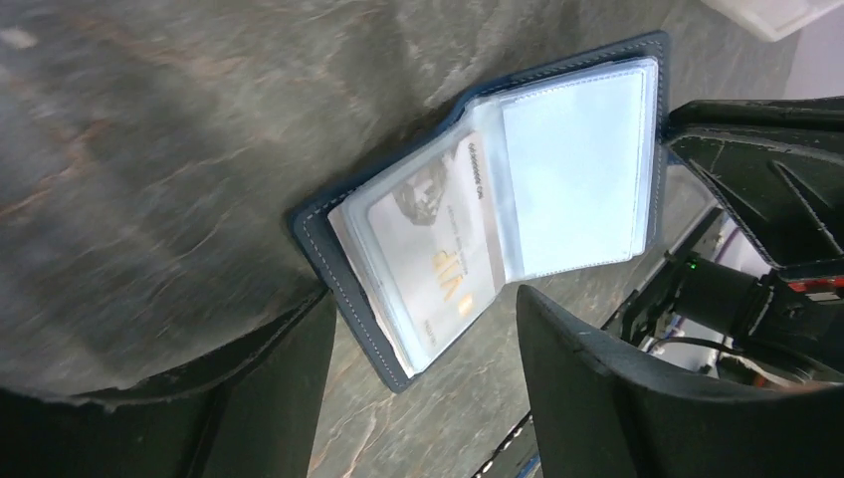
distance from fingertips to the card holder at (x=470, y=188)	0.044 metres.
